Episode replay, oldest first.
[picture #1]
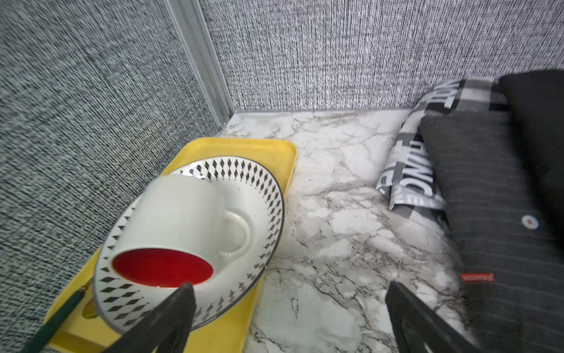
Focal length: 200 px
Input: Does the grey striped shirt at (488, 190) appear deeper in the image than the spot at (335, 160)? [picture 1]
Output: No.
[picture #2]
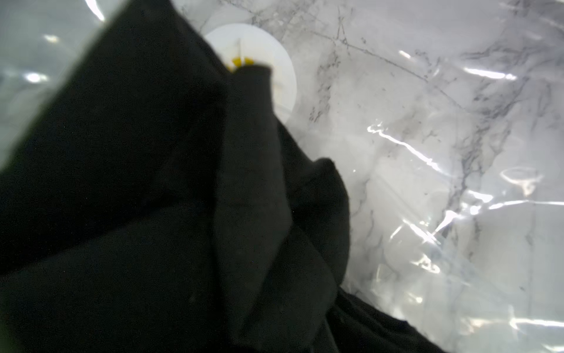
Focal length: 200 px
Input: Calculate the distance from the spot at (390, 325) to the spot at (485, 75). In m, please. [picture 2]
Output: 0.135 m
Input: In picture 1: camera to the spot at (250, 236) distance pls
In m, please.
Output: About 0.230 m.
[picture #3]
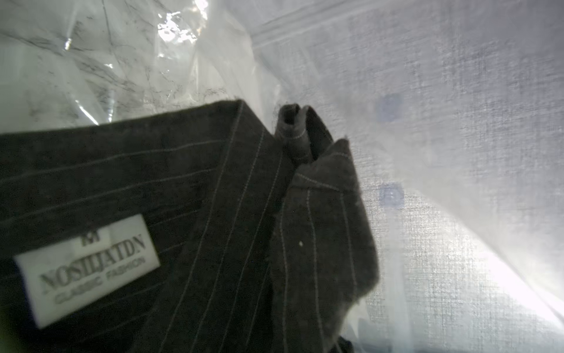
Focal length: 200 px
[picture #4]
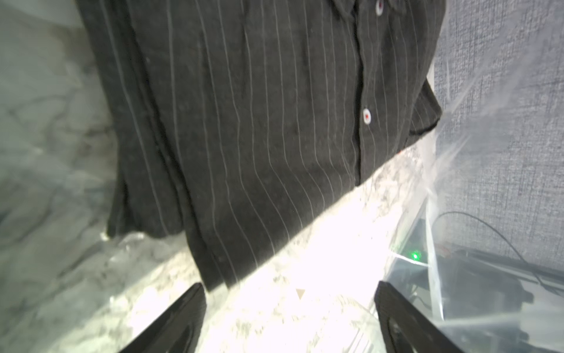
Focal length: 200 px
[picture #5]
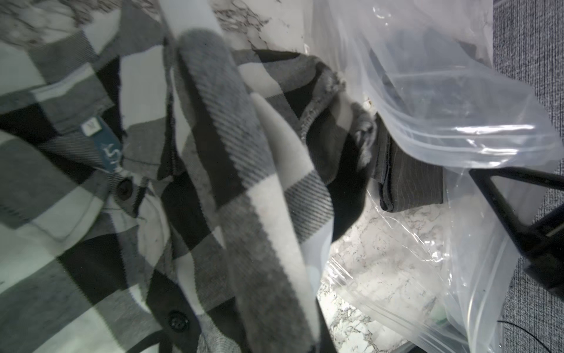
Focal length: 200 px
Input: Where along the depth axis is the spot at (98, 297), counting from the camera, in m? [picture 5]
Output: 0.130 m or so.
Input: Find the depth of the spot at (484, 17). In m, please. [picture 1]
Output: About 0.323 m.
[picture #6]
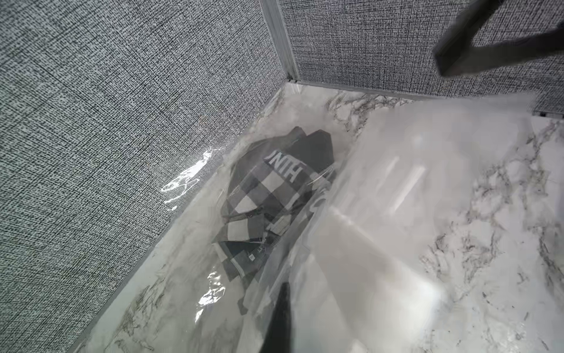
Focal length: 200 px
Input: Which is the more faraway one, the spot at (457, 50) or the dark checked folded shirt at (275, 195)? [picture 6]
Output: The dark checked folded shirt at (275, 195), I'd say.
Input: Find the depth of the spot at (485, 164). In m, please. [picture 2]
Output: Roughly 0.102 m.
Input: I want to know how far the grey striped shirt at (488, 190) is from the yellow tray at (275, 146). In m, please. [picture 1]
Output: approx 0.269 m
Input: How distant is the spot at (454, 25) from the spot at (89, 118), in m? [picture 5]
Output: They're about 0.567 m apart.
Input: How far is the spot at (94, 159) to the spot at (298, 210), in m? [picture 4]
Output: 0.100 m
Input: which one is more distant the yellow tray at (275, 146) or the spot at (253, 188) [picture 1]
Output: The yellow tray at (275, 146), it's more distant.
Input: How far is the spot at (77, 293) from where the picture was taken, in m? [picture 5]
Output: Roughly 0.127 m.
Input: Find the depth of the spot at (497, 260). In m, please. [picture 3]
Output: About 0.532 m from the camera.
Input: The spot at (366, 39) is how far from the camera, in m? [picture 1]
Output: It's roughly 0.371 m from the lens.
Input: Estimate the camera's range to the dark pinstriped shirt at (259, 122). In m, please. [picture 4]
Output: The camera is 0.112 m from the dark pinstriped shirt at (259, 122).
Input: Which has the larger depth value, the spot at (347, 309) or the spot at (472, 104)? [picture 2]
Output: The spot at (472, 104) is farther.
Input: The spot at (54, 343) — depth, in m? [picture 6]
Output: Approximately 0.432 m.
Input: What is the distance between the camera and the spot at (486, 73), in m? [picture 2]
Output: It's roughly 0.112 m from the lens.
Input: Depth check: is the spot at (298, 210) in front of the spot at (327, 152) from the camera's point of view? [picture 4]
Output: Yes.
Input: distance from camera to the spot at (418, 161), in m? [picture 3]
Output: About 0.547 m.
